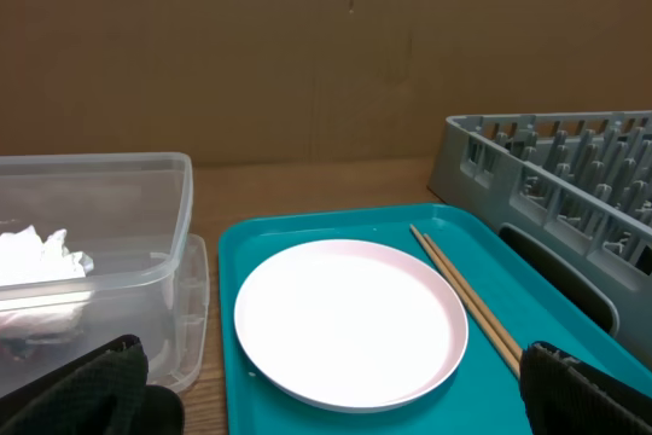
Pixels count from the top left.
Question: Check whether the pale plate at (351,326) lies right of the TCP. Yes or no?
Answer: Yes.

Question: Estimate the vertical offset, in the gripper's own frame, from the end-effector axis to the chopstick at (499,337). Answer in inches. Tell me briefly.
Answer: Shift 6.2 inches down.

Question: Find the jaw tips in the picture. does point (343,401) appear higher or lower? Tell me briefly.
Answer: Point (343,401) is lower in the picture.

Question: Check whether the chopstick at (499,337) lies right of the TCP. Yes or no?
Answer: Yes.

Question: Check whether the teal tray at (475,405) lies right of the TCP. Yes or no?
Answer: Yes.

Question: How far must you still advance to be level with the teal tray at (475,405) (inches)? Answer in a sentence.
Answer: The forward distance from the fingertips along the gripper's pointing direction to the teal tray at (475,405) is 4.6 inches.

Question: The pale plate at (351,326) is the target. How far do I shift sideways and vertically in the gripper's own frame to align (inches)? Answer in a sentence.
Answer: It's 0.5 inches right and 5.9 inches down in the gripper's frame.

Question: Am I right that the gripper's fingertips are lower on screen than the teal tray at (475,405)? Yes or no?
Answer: No.

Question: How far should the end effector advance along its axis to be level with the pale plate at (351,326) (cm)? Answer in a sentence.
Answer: The approach depth from the fingertips to the pale plate at (351,326) is about 18.1 centimeters.

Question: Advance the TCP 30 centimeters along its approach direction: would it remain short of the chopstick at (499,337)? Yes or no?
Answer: No.

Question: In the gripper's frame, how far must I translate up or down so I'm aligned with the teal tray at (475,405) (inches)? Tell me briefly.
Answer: Move 6.5 inches down.

